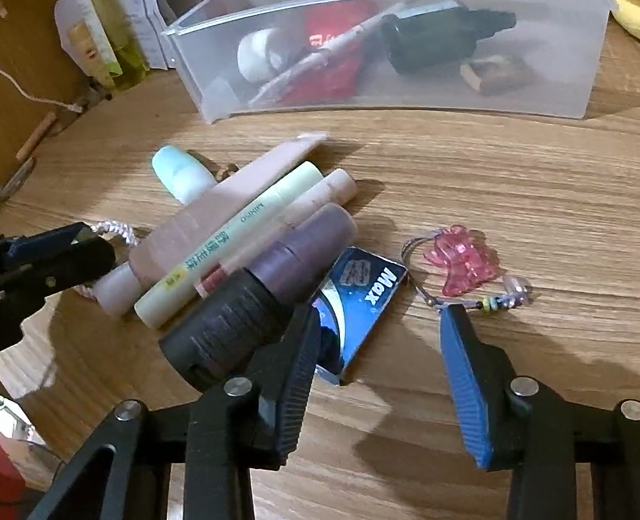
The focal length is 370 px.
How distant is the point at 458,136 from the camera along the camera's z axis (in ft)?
0.581

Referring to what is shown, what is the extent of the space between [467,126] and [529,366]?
0.130m

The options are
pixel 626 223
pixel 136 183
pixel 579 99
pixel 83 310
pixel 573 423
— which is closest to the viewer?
pixel 573 423

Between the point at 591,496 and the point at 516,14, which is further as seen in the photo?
the point at 516,14

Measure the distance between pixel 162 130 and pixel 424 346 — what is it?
10.21 inches

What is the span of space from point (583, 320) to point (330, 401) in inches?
3.74

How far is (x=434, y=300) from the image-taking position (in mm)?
133

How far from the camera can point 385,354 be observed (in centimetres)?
12.8

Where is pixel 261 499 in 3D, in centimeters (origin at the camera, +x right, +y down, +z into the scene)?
(-2.3, 8.3, 11.0)

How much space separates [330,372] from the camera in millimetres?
121

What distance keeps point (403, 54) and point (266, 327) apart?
14.7 centimetres

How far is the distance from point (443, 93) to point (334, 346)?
146 mm

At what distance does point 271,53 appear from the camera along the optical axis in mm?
190

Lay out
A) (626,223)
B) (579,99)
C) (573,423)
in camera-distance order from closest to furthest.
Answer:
(573,423) < (626,223) < (579,99)

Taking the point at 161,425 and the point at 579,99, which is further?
the point at 579,99

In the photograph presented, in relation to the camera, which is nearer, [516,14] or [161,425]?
[161,425]

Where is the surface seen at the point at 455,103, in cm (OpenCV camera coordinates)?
(7.4, -8.6, 18.5)

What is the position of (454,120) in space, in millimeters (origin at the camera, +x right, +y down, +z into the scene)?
(73, -76, 185)

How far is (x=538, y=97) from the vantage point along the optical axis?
0.524 ft

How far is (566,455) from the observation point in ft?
0.161

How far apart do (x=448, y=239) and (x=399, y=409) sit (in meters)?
0.067

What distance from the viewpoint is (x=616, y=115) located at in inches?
6.06

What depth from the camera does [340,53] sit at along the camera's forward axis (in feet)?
0.586
